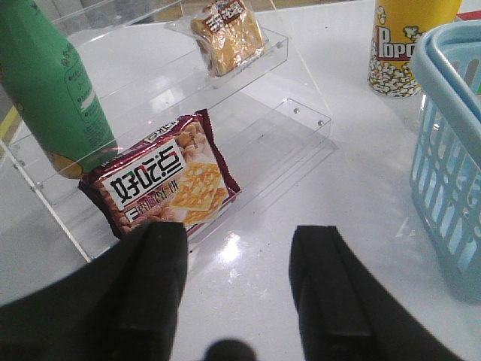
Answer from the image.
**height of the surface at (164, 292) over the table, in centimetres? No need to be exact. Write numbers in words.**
Twenty-eight centimetres

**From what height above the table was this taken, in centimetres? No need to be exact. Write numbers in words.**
Thirty-six centimetres

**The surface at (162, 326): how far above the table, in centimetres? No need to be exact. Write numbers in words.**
Twenty-nine centimetres

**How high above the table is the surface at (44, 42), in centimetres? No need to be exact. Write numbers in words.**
Twenty-three centimetres

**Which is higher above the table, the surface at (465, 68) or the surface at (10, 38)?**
The surface at (10, 38)

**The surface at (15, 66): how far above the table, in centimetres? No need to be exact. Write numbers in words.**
Twenty-two centimetres

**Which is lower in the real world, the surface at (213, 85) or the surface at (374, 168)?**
The surface at (374, 168)

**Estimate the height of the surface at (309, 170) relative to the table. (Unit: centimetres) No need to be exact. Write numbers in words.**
Zero centimetres

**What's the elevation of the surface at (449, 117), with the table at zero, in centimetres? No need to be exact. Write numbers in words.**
Seventeen centimetres

